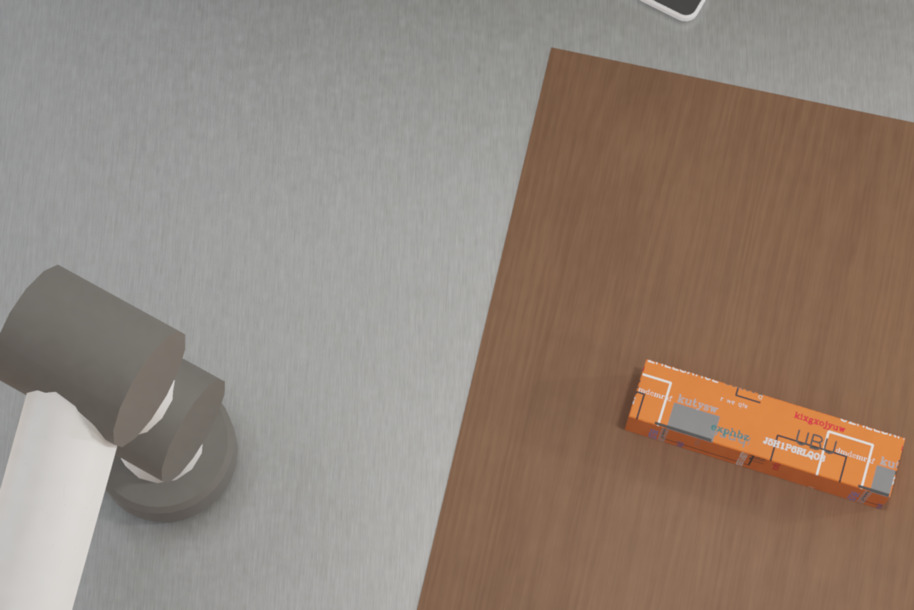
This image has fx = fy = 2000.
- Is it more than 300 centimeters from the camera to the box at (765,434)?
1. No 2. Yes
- 1
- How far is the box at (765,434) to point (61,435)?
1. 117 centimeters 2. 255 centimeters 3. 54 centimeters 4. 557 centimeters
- 3
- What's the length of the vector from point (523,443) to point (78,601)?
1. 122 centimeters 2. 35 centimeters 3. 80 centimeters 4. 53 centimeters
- 2
